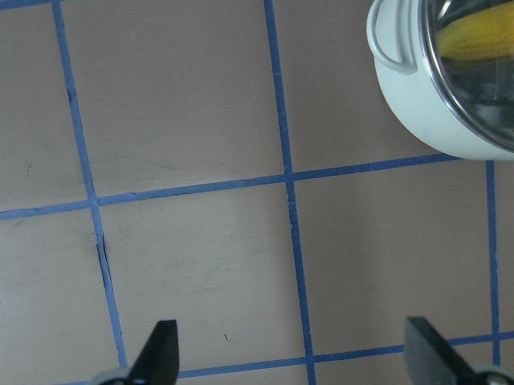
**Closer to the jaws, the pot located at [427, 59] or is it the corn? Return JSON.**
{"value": "pot"}

